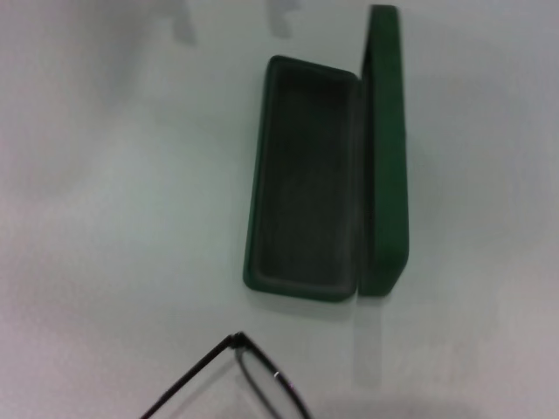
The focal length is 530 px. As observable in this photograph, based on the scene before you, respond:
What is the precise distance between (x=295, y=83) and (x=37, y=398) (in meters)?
0.24

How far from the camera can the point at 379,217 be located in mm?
248

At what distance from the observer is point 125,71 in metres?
0.33

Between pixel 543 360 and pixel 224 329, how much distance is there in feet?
0.68

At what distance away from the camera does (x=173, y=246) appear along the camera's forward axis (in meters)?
0.30

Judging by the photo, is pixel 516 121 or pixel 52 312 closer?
pixel 52 312

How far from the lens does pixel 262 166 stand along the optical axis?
0.33 metres

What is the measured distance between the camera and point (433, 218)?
357 millimetres

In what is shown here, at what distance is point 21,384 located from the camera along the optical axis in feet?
0.84

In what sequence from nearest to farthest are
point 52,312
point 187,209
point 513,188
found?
1. point 52,312
2. point 187,209
3. point 513,188

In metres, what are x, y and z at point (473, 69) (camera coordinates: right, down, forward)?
(0.151, -0.114, 0.427)

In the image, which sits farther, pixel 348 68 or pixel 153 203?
pixel 348 68

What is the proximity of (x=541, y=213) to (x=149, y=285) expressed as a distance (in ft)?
0.92

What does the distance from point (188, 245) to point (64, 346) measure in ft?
0.27

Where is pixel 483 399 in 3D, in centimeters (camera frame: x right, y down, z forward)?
(11.8, 11.2, 31.8)

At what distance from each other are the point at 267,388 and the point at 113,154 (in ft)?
0.52

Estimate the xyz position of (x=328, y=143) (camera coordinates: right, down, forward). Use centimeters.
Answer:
(2.8, -4.4, 34.5)

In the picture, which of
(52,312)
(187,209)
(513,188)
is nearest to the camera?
(52,312)

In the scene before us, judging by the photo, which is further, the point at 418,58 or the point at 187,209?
the point at 418,58

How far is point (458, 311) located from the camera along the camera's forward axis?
0.34m

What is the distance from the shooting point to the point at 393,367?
1.019ft

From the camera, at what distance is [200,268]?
300mm

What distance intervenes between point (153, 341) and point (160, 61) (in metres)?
0.18
